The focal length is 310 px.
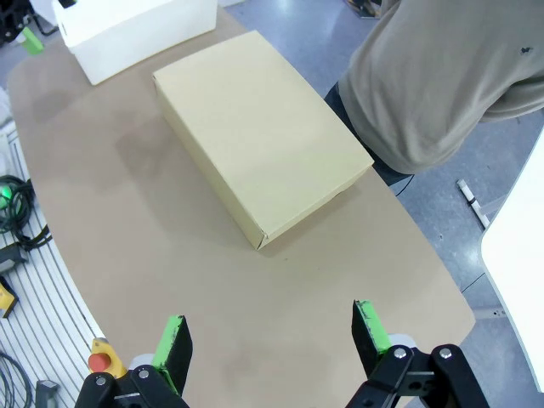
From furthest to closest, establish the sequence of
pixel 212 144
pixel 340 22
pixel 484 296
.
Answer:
pixel 340 22
pixel 484 296
pixel 212 144

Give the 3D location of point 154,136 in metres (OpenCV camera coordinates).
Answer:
(-0.212, -0.150, 0.563)

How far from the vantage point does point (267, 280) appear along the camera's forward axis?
488mm

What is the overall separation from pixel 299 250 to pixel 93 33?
0.543 m

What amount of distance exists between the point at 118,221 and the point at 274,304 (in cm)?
31.2

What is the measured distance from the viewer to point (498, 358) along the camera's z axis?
1205mm

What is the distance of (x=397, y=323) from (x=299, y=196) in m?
0.275

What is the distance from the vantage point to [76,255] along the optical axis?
498 mm

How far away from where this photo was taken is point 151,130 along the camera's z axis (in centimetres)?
56.7

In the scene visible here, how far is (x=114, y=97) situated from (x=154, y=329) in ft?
1.590

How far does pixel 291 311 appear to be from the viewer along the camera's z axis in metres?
0.473

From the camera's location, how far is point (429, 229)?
141.9 centimetres

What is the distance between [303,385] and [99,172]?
532 millimetres

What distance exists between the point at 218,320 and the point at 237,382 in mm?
107

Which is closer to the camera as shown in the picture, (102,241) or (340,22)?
(102,241)

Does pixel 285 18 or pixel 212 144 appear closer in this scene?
pixel 212 144

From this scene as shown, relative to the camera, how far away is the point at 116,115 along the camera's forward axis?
1.904 ft

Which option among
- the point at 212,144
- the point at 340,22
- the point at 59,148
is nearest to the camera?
the point at 212,144

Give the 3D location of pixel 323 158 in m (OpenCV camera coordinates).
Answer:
(0.081, -0.076, 0.413)

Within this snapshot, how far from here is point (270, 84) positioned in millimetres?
445

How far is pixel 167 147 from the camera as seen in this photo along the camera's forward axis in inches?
21.85

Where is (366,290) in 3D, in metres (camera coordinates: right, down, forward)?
(0.167, 0.124, 0.476)

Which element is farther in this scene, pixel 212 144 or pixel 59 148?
pixel 59 148
